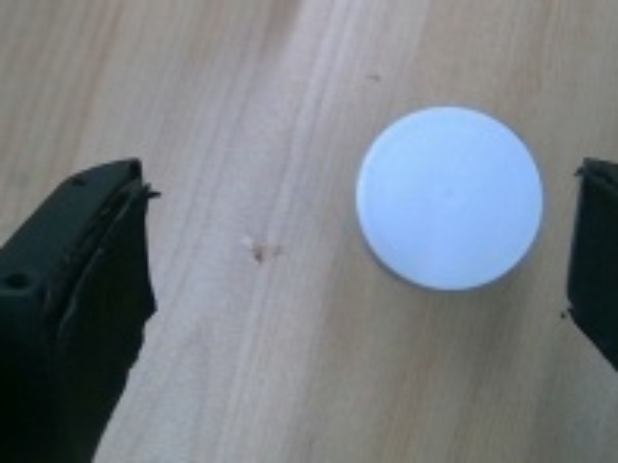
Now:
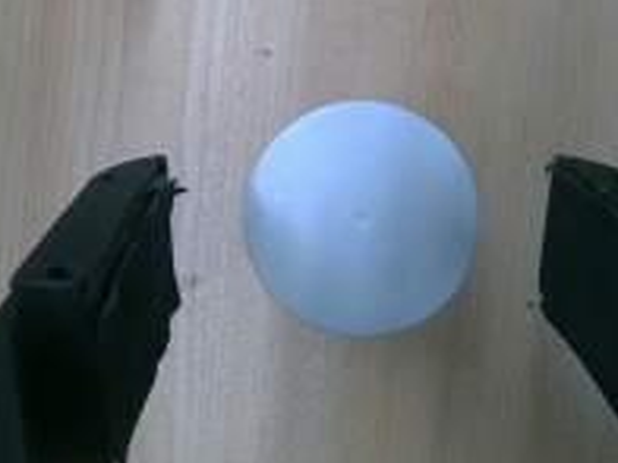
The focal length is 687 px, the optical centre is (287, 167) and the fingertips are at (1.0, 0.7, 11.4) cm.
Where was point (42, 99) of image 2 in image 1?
[185, 79]
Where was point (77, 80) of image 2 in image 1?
[217, 70]
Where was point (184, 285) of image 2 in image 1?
[268, 254]
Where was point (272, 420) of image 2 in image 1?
[319, 382]
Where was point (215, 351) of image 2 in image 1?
[284, 313]
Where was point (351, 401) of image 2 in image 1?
[390, 381]
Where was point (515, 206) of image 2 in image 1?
[562, 216]
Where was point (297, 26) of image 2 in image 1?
[406, 63]
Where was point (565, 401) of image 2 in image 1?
[575, 416]
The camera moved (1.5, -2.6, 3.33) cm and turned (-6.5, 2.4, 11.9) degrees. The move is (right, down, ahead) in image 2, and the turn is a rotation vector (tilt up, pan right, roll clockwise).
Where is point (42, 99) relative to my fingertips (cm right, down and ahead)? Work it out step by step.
In image 1: (185, 79)
Lens distortion: small
Without the rotation = (185, 79) rotated by (6.5, -2.4, -11.9) degrees = (129, 25)
Parallax in x = 129 − 42 = 87 px
Pixels from centre = 129 − 287 = -158 px
Depth = (focal length × move right − pixels from centre × move ahead) ÷ parallax = (687 × 1.5 − (-158) × 3.33) ÷ 87 = (1030.5 − (-526.14)) ÷ 87 = 1556.64 ÷ 87 = 17.9 cm
Right of the camera = (x − centre x) × depth ÷ focal length = (42 − 287) × 17.9 ÷ 687 = -6.4 cm
Down from the camera = (y − centre y) × depth ÷ focal length = (99 − 167) × 17.9 ÷ 687 = -1.8 cm
From the fingertips = (right, down, depth) − fingertips = (-6.4, -1.8, 17.9) − (1.0, 0.7, 11.4) = (-7.4, -2.5, 6.5) cm
If I closed now, would that point be between the fingertips? no
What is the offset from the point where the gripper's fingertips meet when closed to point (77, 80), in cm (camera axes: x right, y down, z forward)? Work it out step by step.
In image 1: (217, 70)
Lens distortion: small
Without the rotation = (217, 70) rotated by (6.5, -2.4, -11.9) degrees = (159, 9)
Parallax in x = 159 − 77 = 82 px
Pixels from centre = 159 − 287 = -128 px
Depth = (focal length × move right − pixels from centre × move ahead) ÷ parallax = (687 × 1.5 − (-128) × 3.33) ÷ 82 = (1030.5 − (-426.24)) ÷ 82 = 1456.74 ÷ 82 = 17.8 cm
Right of the camera = (x − centre x) × depth ÷ focal length = (77 − 287) × 17.8 ÷ 687 = -5.4 cm
Down from the camera = (y − centre y) × depth ÷ focal length = (80 − 167) × 17.8 ÷ 687 = -2.3 cm
From the fingertips = (right, down, depth) − fingertips = (-5.4, -2.3, 17.8) − (1.0, 0.7, 11.4) = (-6.4, -3.0, 6.4) cm
If I closed now, would that point be between the fingertips? no
